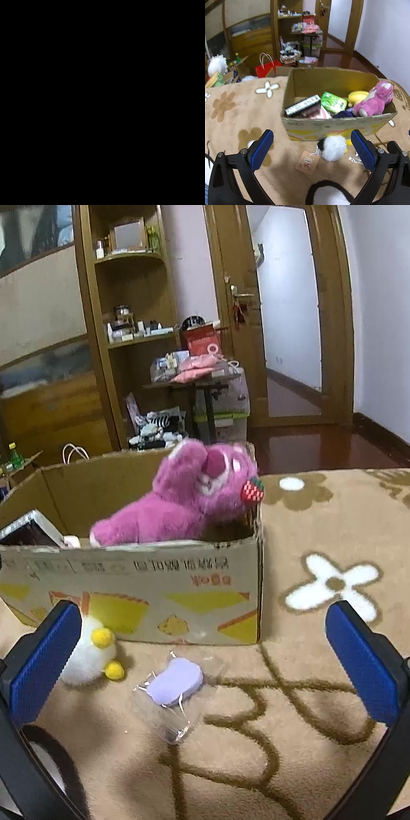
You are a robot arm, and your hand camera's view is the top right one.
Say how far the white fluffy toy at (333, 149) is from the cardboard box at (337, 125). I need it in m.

~0.06 metres

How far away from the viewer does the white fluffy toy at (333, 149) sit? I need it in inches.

~7 inches

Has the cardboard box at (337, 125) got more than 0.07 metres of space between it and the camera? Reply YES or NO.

YES

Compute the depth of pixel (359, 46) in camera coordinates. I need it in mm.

~1603 millimetres

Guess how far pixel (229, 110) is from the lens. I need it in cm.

~27 centimetres

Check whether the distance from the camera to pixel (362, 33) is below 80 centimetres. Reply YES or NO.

NO

